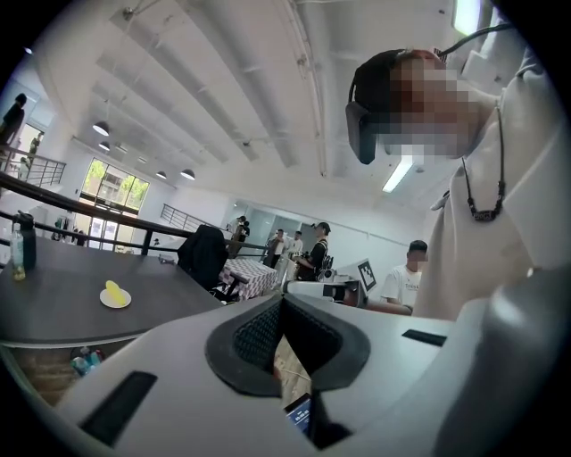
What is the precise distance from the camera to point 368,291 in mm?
230

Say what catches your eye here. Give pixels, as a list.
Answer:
- dark bottle (26, 244)
- jacket (203, 256)
- small white plate (113, 304)
- dark grey table (62, 295)

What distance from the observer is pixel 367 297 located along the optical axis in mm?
224

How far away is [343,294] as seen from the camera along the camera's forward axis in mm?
231
